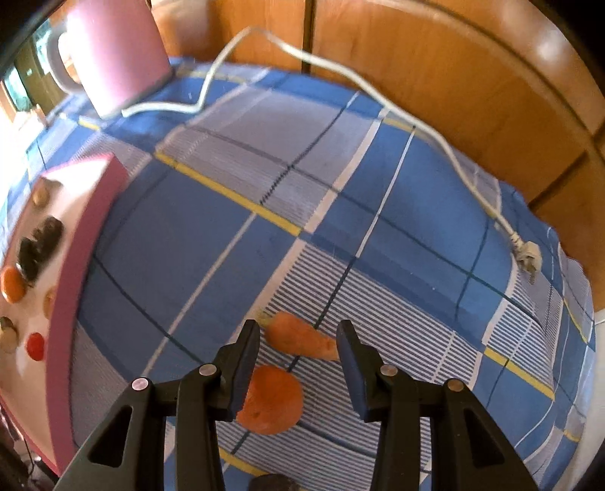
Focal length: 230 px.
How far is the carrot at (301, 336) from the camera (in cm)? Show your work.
True size: about 2.2 cm
Edge pixels: (298, 356), (304, 319)
Apparent size = sqrt((304 - 298)^2 + (356 - 319)^2) = 37 px
Distance from the camera = focal length * true size / apparent size = 230 * 2.2 / 37 = 13.7 cm
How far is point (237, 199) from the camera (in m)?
0.17
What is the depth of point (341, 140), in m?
0.20
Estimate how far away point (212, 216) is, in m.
0.16
